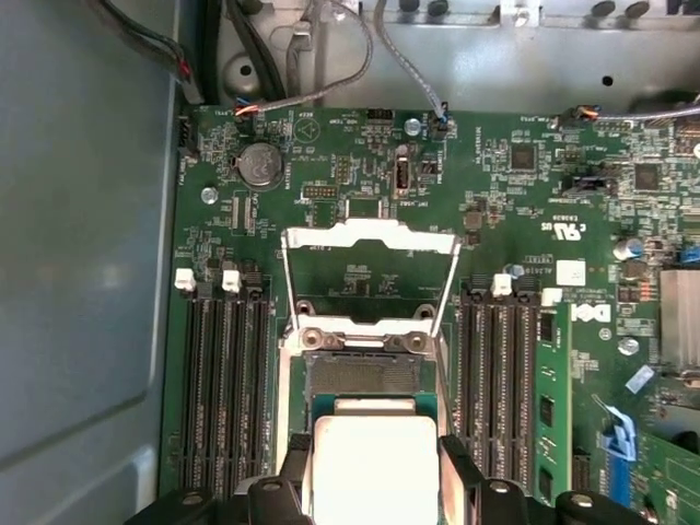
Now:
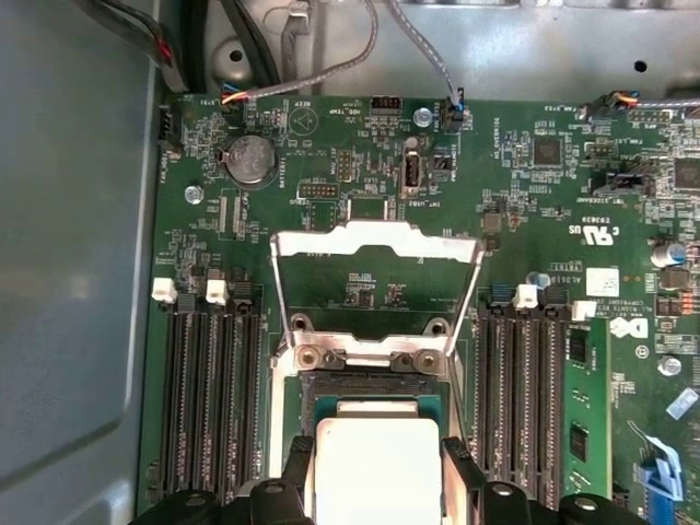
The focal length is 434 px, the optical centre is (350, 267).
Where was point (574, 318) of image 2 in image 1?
[543, 304]
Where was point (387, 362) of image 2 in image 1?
[381, 343]
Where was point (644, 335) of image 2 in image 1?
[607, 319]
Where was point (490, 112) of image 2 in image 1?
[472, 122]
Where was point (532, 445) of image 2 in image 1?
[507, 416]
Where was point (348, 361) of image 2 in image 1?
[346, 342]
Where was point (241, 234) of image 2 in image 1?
[251, 230]
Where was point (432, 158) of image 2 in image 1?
[420, 163]
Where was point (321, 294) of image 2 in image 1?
[322, 283]
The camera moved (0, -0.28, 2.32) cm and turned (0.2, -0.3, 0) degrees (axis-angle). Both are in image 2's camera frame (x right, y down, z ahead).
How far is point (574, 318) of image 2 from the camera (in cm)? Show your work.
Same point in image 1: (543, 304)
Lens distortion: small
Without the rotation = (543, 304) rotated by (-0.2, 0.3, 0) degrees = (546, 306)
Disparity in x = 546 − 574 = -28 px
Pixels from centre = 546 − 350 = 196 px
Depth = (focal length × move right − pixels from centre × move ahead) / disparity = (434 × 0 − 196 × 2.32) / (-28) = (0 − 454.72) / (-28) = -454.72 / (-28) = 16.2 cm
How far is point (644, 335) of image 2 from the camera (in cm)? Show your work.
Same point in image 1: (607, 319)
Lens distortion: small
Without the rotation = (607, 319) rotated by (-0.2, 0.3, 0) degrees = (610, 321)
Disparity in x = 610 − 644 = -34 px
Pixels from centre = 610 − 350 = 260 px
Depth = (focal length × move right − pixels from centre × move ahead) / disparity = (434 × 0 − 260 × 2.32) / (-34) = (0 − 603.2) / (-34) = -603.2 / (-34) = 17.7 cm
